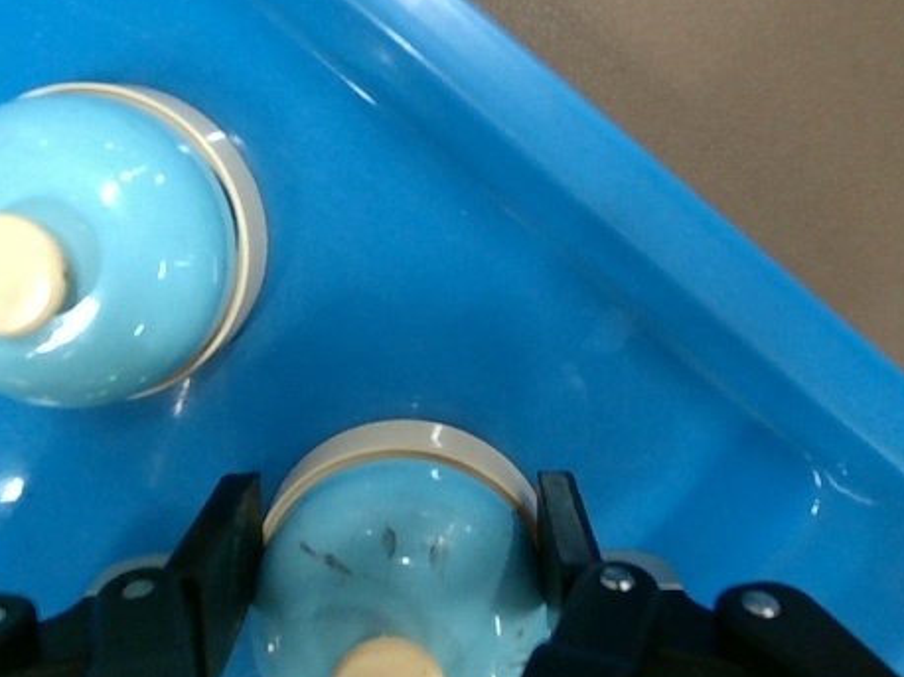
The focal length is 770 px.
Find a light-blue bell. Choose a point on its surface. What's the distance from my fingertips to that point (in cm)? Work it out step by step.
Where the fingertips would meet: pixel (396, 506), depth ≈ 16.4 cm
Light-blue bell: pixel (395, 561), depth ≈ 13.0 cm
Forward = object depth - fingertip depth = 13.0 - 16.4 = -3.4 cm
Right of the fingertips ≈ 0.2 cm
Down from the fingertips ≈ -0.3 cm
Distance = sqrt(forward^2 + right^2 + down^2) = sqrt((-3.4)^2 + 0.2^2 + (-0.3)^2) = 3.4 cm
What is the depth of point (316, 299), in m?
0.163
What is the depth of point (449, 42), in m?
0.127
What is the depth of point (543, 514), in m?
0.141
